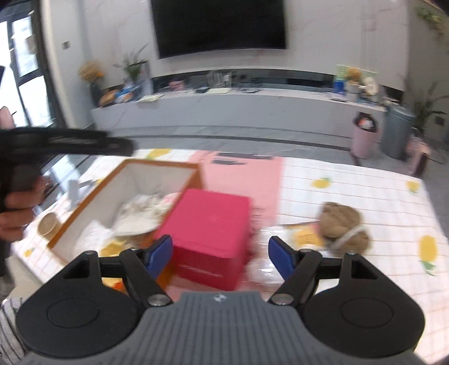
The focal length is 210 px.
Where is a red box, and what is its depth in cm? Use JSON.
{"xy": [208, 225], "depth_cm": 30.4}
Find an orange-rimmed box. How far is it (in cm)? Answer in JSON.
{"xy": [134, 176], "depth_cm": 51.9}
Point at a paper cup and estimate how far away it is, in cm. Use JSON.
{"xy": [50, 221], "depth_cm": 39.7}
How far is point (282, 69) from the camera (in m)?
1.562
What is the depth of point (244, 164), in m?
0.612
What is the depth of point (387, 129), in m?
1.214
